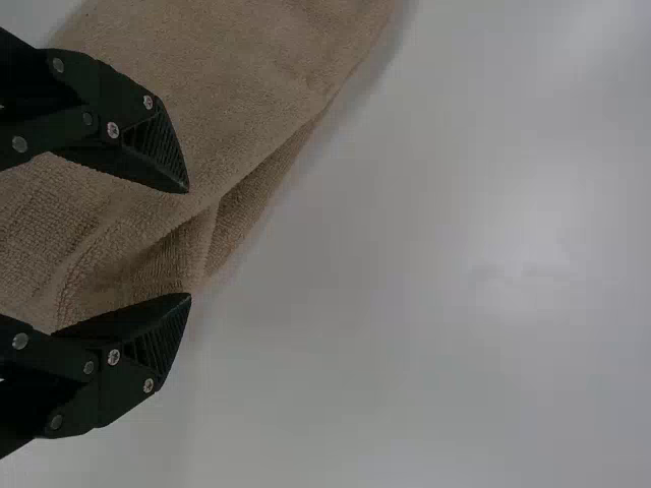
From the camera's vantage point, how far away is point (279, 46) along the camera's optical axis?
0.275 meters

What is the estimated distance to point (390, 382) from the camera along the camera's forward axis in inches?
10.12

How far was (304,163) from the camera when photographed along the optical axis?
28.6 centimetres

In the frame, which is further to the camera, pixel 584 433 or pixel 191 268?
pixel 584 433

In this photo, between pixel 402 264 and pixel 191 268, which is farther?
pixel 402 264

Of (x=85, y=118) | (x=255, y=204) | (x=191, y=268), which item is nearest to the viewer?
(x=85, y=118)

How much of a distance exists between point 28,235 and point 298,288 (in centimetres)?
14.6

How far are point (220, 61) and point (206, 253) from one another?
12.9 cm

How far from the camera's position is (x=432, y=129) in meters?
0.327

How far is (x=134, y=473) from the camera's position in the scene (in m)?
0.205

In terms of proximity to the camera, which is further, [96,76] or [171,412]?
[171,412]

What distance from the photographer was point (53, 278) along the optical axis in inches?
7.42

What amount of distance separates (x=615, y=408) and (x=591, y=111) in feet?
0.890

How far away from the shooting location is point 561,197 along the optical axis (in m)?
0.344

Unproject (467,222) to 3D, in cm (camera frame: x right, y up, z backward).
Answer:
(10.6, 1.5, -31.0)

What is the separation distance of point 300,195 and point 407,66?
6.22 inches

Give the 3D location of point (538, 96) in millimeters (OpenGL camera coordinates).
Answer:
(196, 137, -373)

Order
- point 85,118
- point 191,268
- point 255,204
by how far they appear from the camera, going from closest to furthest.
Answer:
point 85,118 < point 191,268 < point 255,204

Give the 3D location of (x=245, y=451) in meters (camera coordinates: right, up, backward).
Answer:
(-0.047, -0.118, -0.223)

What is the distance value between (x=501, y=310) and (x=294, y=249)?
161 mm

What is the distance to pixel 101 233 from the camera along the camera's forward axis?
0.636ft

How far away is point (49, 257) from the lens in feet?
0.632

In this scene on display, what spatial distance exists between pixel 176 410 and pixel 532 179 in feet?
1.051
